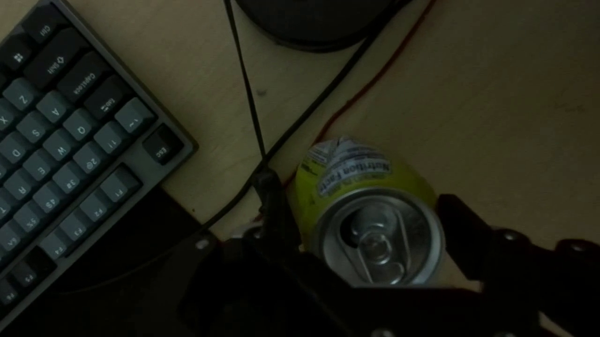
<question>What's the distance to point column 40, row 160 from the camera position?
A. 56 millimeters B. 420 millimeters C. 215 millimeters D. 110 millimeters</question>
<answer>C</answer>
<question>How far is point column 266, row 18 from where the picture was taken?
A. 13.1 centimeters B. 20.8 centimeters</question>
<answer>B</answer>
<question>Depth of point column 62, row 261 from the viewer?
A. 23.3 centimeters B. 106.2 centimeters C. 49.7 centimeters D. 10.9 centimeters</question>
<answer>A</answer>
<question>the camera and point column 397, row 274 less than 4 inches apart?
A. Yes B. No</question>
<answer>B</answer>
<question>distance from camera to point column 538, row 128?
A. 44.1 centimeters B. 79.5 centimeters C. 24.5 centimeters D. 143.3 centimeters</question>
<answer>C</answer>
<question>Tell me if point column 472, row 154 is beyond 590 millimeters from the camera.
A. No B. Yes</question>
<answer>A</answer>
